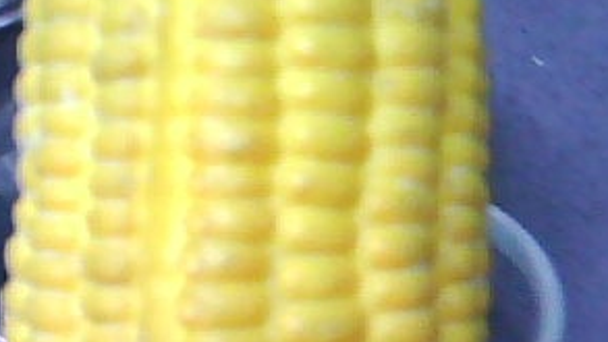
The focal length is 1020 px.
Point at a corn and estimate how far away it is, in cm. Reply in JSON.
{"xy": [245, 299], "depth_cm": 8.3}
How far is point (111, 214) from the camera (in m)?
0.087
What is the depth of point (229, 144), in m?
0.084
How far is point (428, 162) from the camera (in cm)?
9.1
